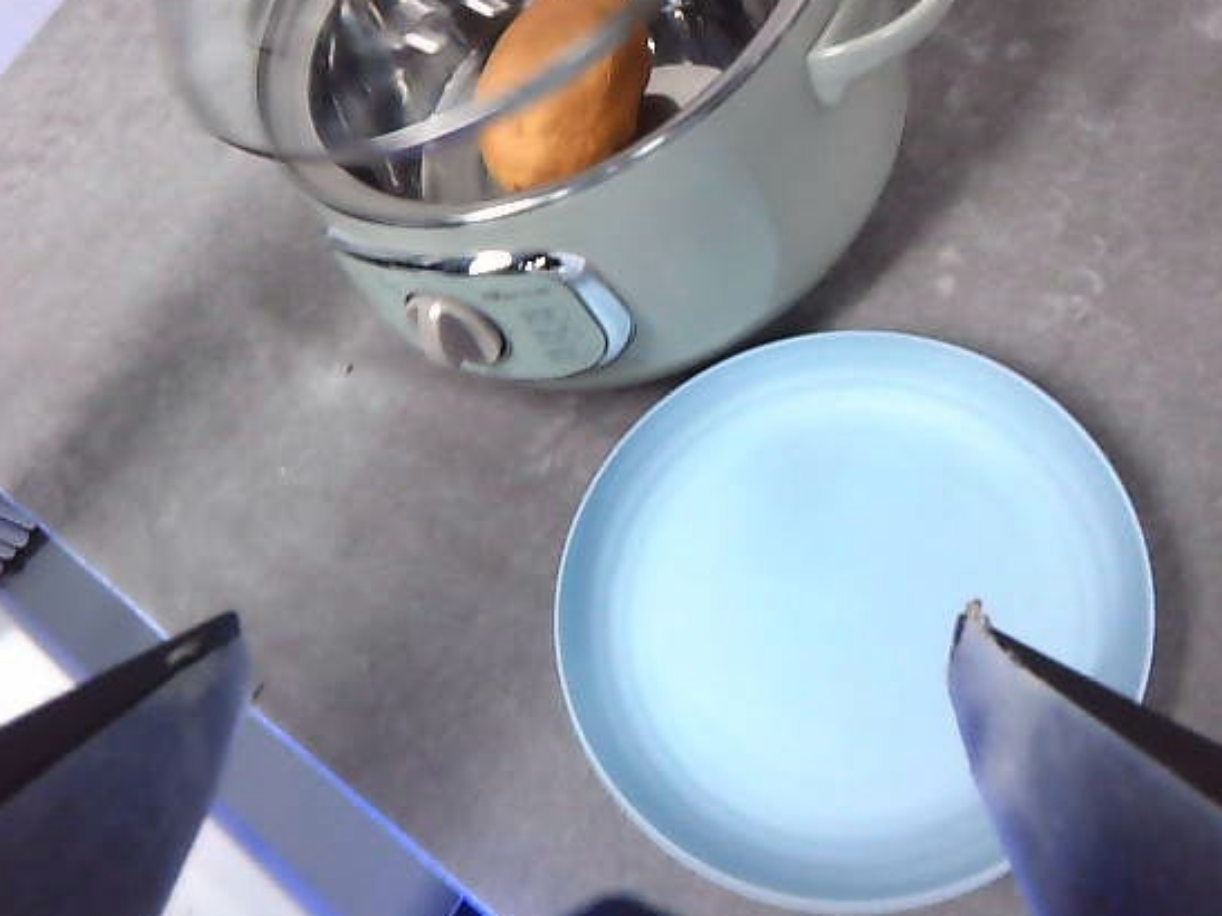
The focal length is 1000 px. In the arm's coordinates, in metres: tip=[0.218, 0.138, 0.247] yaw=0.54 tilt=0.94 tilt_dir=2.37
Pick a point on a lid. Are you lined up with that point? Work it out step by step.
Lid: at (389, 7)
Spot straight below the gripper: (828, 873)
Gap right in the picture ≈ -0.143 m
Gap up in the picture ≈ 0.345 m
Picture right, in the arm's axes = (cos(yaw), sin(yaw)) = (cos(0.54), sin(0.54)) = (0.858, 0.514)
Picture up, in the arm's axes = (-sin(yaw), cos(yaw)) = (-0.514, 0.858)
Move = gap right × picture right + gap up × picture up = -0.143 × (0.858, 0.514) + 0.345 × (-0.514, 0.858) = (-0.300, 0.223) m
Goal = tip + move = (0.218, 0.138) + (-0.300, 0.223) = (-0.082, 0.361) m
Distance to move = √((-0.300)² + 0.223²) = 0.374 m
Lined up (within 0.02 m)? 0.374 ≥ 0.02, so no
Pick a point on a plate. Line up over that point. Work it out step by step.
Plate: at (780, 544)
Spot straight below the gripper: (828, 873)
Gap right in the picture ≈ -0.006 m
Gap up in the picture ≈ 0.114 m
Picture right, in the arm's axes = (cos(yaw), sin(yaw)) = (cos(0.54), sin(0.54)) = (0.858, 0.514)
Picture up, in the arm's axes = (-sin(yaw), cos(yaw)) = (-0.514, 0.858)
Move = gap right × picture right + gap up × picture up = -0.006 × (0.858, 0.514) + 0.114 × (-0.514, 0.858) = (-0.064, 0.095) m
Goal = tip + move = (0.218, 0.138) + (-0.064, 0.095) = (0.154, 0.233) m
Distance to move = √((-0.064)² + 0.095²) = 0.115 m
Lined up before the move (within 0.02 m)? 0.115 ≥ 0.02, so no
